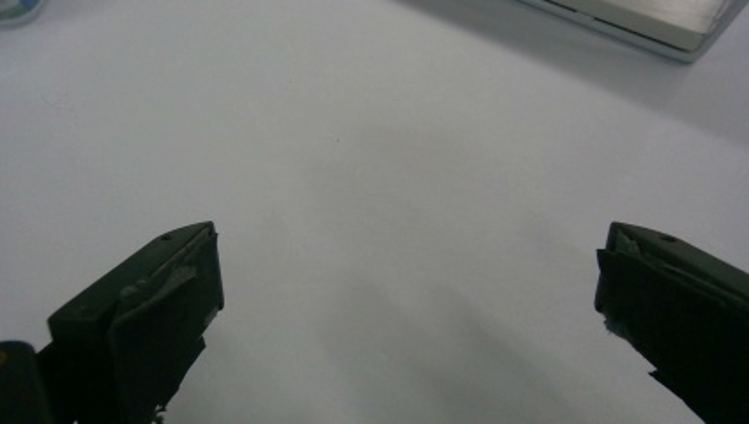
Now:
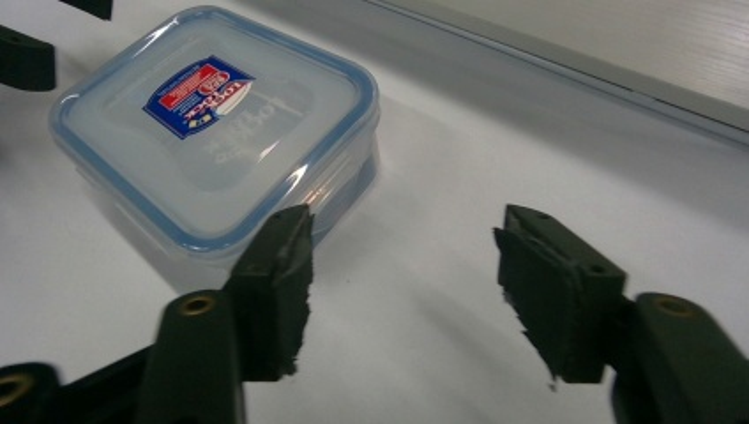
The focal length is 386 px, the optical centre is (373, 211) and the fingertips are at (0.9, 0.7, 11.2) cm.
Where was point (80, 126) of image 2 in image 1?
out of view
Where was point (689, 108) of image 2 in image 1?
[622, 25]
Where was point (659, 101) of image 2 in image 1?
[597, 20]
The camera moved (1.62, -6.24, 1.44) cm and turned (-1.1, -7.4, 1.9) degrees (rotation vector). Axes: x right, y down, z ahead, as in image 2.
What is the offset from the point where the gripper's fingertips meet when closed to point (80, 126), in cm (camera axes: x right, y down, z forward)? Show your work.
Same point in image 1: out of view, so can't triangulate
Estimated depth ≈ 15.3 cm
Right of the camera ≈ -11.8 cm
Down from the camera ≈ -3.4 cm
Offset = (right, down, depth) - fingertips = (-11.8, -3.4, 15.3) - (0.9, 0.7, 11.2) = (-12.7, -4.1, 4.1) cm
Between the fingers? no
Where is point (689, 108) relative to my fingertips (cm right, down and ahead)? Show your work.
Same point in image 1: (622, 25)
Lens distortion: small
Without the rotation = (622, 25) rotated by (1.1, 7.4, -1.9) degrees = (695, -13)
Shift in y = -13 - 108 = -121 px
Pixels from centre = -13 - 211 = -224 px
Depth = (focal length × move down - pixels from centre × move ahead) / shift = (386 × (-6.24) - (-224) × 1.44) / (-121) = (-2408.64 - (-322.56)) / (-121) = -2086.08 / (-121) = 17.2 cm
Right of the camera ≈ 14.2 cm
Down from the camera ≈ -4.7 cm
Offset = (right, down, depth) - fingertips = (14.2, -4.7, 17.2) - (0.9, 0.7, 11.2) = (13.3, -5.4, 6.0) cm
Between the fingers? no
